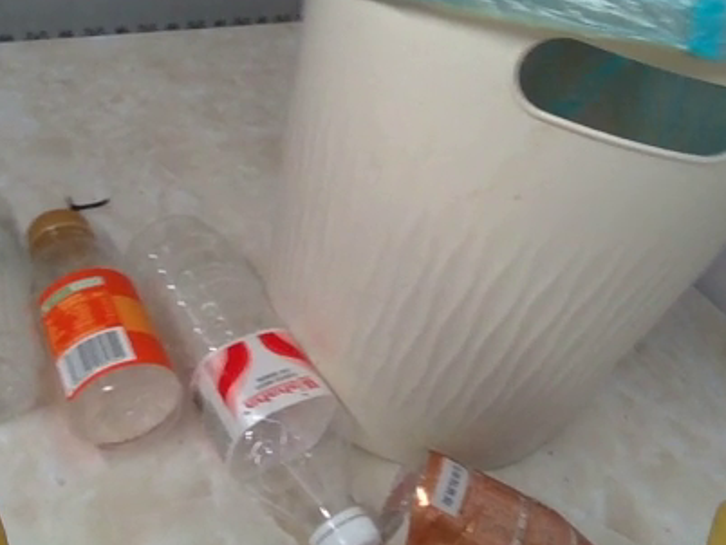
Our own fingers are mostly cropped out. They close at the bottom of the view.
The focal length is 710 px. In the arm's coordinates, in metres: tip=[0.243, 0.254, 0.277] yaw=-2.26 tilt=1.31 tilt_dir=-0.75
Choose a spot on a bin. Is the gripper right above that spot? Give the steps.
Bin: at (499, 282)
Spot straight below the gripper: below the picture
Gap right in the picture ≈ 0.087 m
Gap up in the picture ≈ 0.176 m
Picture right, in the arm's axes = (cos(yaw), sin(yaw)) = (cos(-2.26), sin(-2.26)) = (-0.636, -0.772)
Picture up, in the arm's axes = (-sin(yaw), cos(yaw)) = (0.772, -0.636)
Move = gap right × picture right + gap up × picture up = 0.087 × (-0.636, -0.772) + 0.176 × (0.772, -0.636) = (0.081, -0.179) m
Goal = tip + move = (0.243, 0.254) + (0.081, -0.179) = (0.324, 0.075) m
Length of the move = √(0.081² + (-0.179)²) = 0.196 m
Lined up (within 0.02 m)? 0.196 ≥ 0.02, so no
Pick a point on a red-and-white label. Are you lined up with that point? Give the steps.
Red-and-white label: at (255, 390)
Spot straight below the gripper: below the picture
Gap right in the picture ≈ -0.002 m
Gap up in the picture ≈ 0.181 m
Picture right, in the arm's axes = (cos(yaw), sin(yaw)) = (cos(-2.26), sin(-2.26)) = (-0.636, -0.772)
Picture up, in the arm's axes = (-sin(yaw), cos(yaw)) = (0.772, -0.636)
Move = gap right × picture right + gap up × picture up = -0.002 × (-0.636, -0.772) + 0.181 × (0.772, -0.636) = (0.141, -0.114) m
Goal = tip + move = (0.243, 0.254) + (0.141, -0.114) = (0.384, 0.140) m
Length of the move = √(0.141² + (-0.114)²) = 0.181 m
Lined up (within 0.02 m)? 0.181 ≥ 0.02, so no
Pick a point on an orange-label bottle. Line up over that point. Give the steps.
Orange-label bottle: at (93, 340)
Spot straight below the gripper: below the picture
Gap right in the picture ≈ -0.086 m
Gap up in the picture ≈ 0.196 m
Picture right, in the arm's axes = (cos(yaw), sin(yaw)) = (cos(-2.26), sin(-2.26)) = (-0.636, -0.772)
Picture up, in the arm's axes = (-sin(yaw), cos(yaw)) = (0.772, -0.636)
Move = gap right × picture right + gap up × picture up = -0.086 × (-0.636, -0.772) + 0.196 × (0.772, -0.636) = (0.206, -0.058) m
Goal = tip + move = (0.243, 0.254) + (0.206, -0.058) = (0.449, 0.196) m
Length of the move = √(0.206² + (-0.058)²) = 0.214 m
Lined up before moving (within 0.02 m)? 0.214 ≥ 0.02, so no
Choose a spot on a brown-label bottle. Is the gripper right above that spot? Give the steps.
Brown-label bottle: at (517, 538)
Spot straight below the gripper: below the picture
Gap right in the picture ≈ 0.131 m
Gap up in the picture ≈ 0.123 m
Picture right, in the arm's axes = (cos(yaw), sin(yaw)) = (cos(-2.26), sin(-2.26)) = (-0.636, -0.772)
Picture up, in the arm's axes = (-sin(yaw), cos(yaw)) = (0.772, -0.636)
Move = gap right × picture right + gap up × picture up = 0.131 × (-0.636, -0.772) + 0.123 × (0.772, -0.636) = (0.012, -0.179) m
Goal = tip + move = (0.243, 0.254) + (0.012, -0.179) = (0.255, 0.075) m
Length of the move = √(0.012² + (-0.179)²) = 0.179 m
Lined up (within 0.02 m)? 0.179 ≥ 0.02, so no
